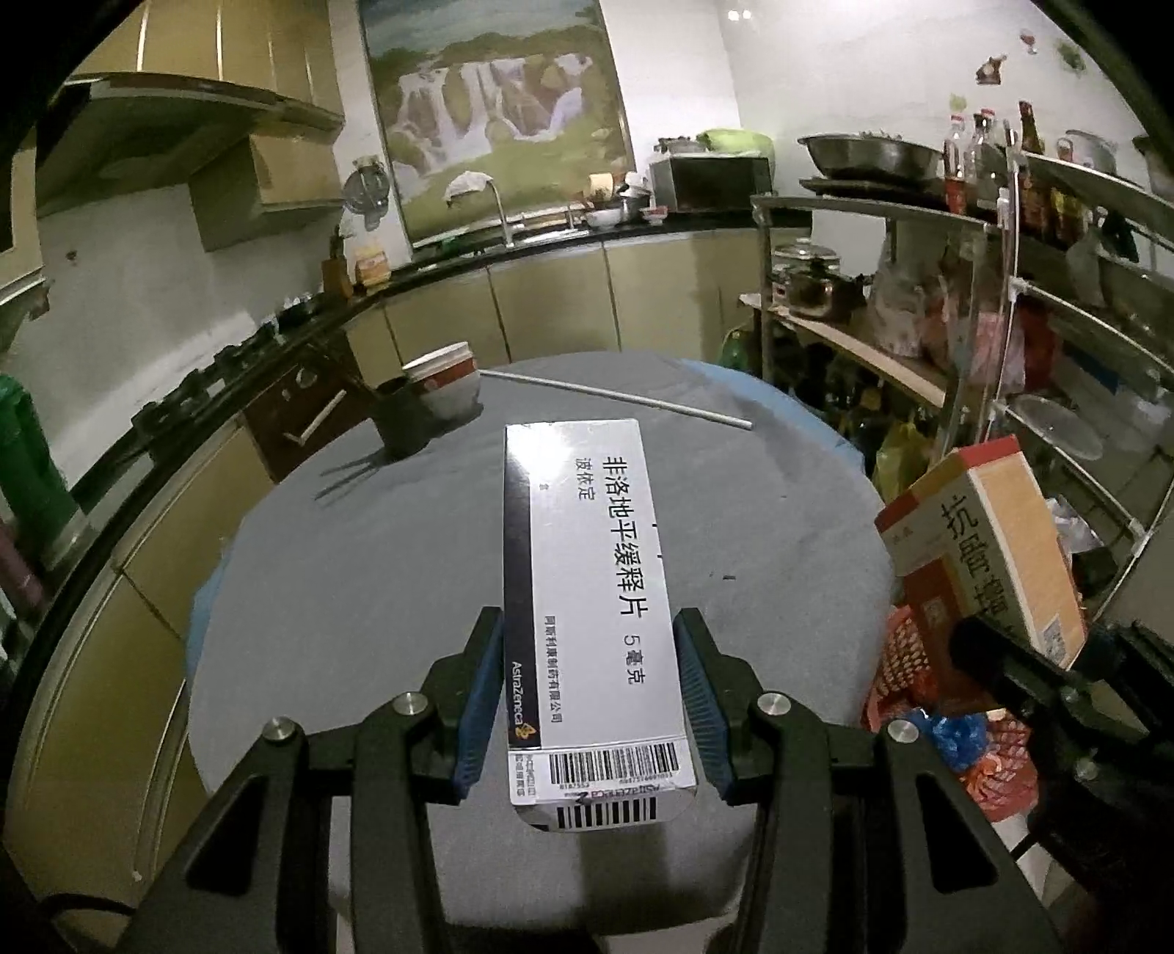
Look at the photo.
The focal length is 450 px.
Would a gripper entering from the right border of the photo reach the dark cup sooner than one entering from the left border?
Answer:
No.
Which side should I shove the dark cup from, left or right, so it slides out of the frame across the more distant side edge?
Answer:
Left.
